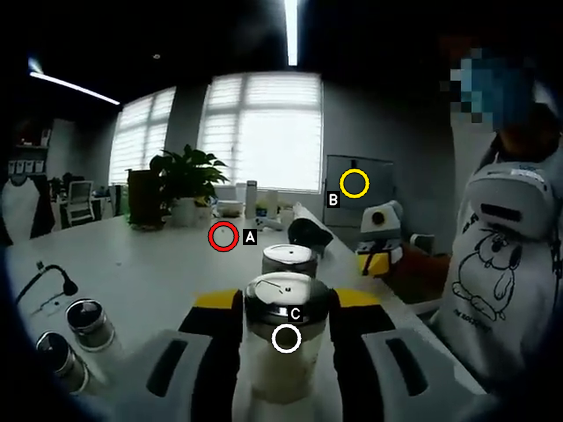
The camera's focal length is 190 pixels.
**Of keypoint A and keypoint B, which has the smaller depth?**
Keypoint A.

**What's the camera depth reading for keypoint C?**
0.09 m.

